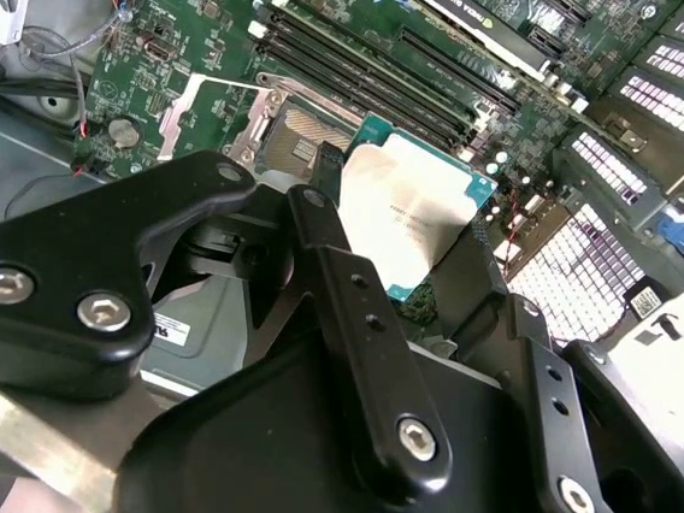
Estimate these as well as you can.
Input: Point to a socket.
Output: (282, 139)
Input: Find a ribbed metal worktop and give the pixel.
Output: No ribbed metal worktop in this image.
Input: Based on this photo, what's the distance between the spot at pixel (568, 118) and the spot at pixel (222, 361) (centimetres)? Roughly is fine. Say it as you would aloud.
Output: Twenty-seven centimetres.
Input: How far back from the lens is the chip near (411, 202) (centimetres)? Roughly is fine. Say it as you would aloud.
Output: Fourteen centimetres.
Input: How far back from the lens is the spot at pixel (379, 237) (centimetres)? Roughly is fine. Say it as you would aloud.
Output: Fifteen centimetres.
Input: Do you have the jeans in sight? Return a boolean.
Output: False
